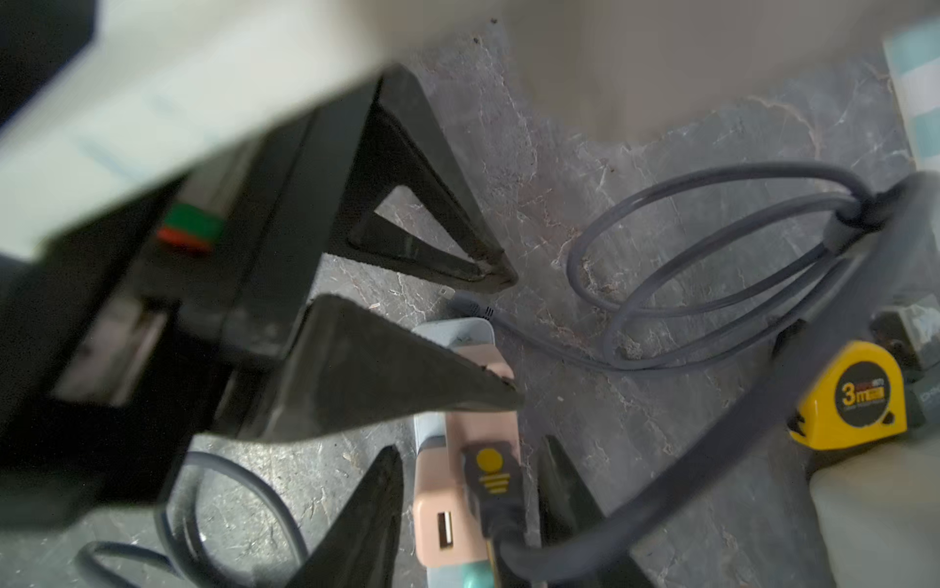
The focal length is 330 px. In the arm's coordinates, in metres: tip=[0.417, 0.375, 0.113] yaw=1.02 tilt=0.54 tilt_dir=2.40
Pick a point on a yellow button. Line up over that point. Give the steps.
Yellow button: pixel (487, 458)
Where the gripper would land: (465, 471)
Error right in the picture ≈ 0.008 m
Error up in the picture ≈ 0.000 m
Picture right, in the arm's axes = (cos(yaw), sin(yaw)) = (cos(1.02), sin(1.02)) = (0.523, 0.852)
Picture up, in the arm's axes = (-sin(yaw), cos(yaw)) = (-0.852, 0.523)
Move = error right × picture right + error up × picture up = 0.008 × (0.523, 0.852) + 0.000 × (-0.852, 0.523) = (0.004, 0.007) m
Target = tip + move = (0.417, 0.375) + (0.004, 0.007) = (0.421, 0.382) m
Distance to move = √(0.004² + 0.007²) = 0.008 m
Lined up to begin with (within 0.02 m)? 0.008 < 0.02, so yes
